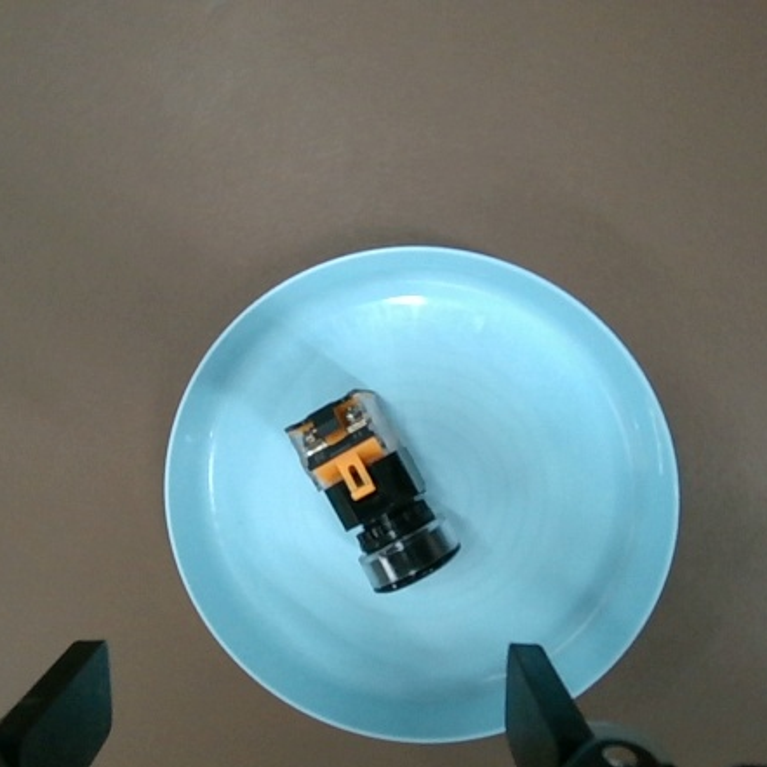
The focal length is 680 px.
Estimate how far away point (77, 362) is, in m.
0.276
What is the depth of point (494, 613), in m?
0.260
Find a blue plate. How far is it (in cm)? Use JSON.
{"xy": [524, 409], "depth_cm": 24.7}
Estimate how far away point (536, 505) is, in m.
0.252
